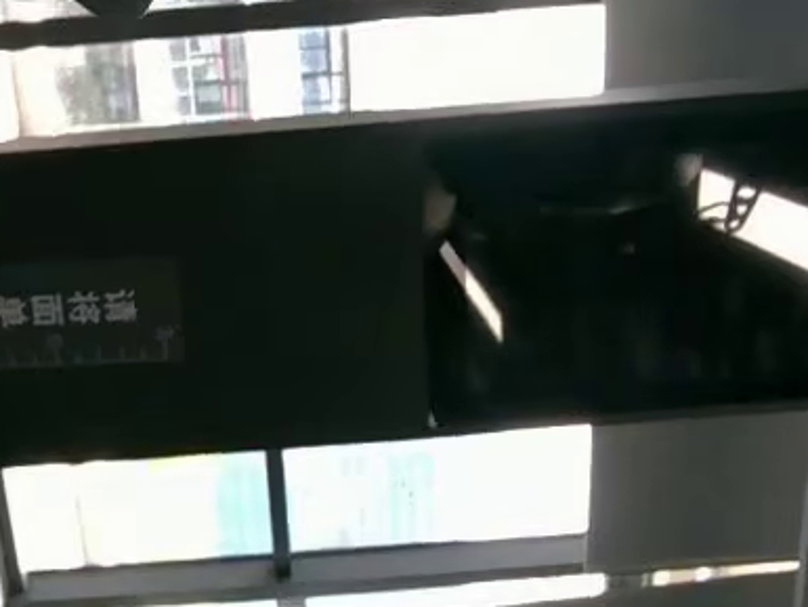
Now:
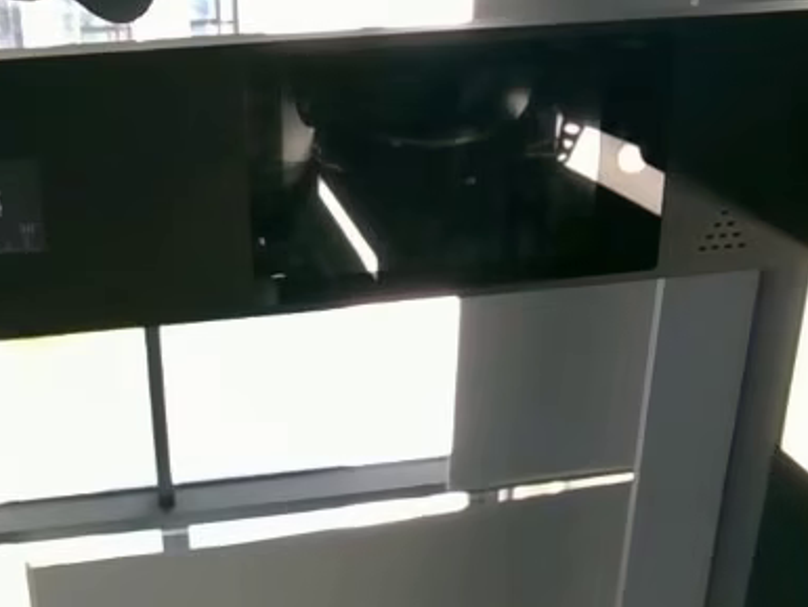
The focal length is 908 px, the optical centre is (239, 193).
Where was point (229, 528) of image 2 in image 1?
[348, 602]
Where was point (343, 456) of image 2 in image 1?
[468, 530]
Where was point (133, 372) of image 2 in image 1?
hidden
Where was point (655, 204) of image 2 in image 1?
out of view
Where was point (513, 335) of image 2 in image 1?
hidden
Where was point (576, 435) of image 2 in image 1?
[729, 517]
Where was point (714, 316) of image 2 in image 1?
out of view
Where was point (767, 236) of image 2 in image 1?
out of view
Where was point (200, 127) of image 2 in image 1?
[367, 219]
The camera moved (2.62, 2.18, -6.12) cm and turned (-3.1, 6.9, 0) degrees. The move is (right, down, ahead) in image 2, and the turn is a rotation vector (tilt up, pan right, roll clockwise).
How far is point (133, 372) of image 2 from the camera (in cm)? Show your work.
Match in image 1: hidden, so can't triangulate
Estimated depth ≈ 271.4 cm
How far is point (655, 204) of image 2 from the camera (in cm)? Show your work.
Match in image 1: out of view, so can't triangulate
Estimated depth ≈ 46.6 cm
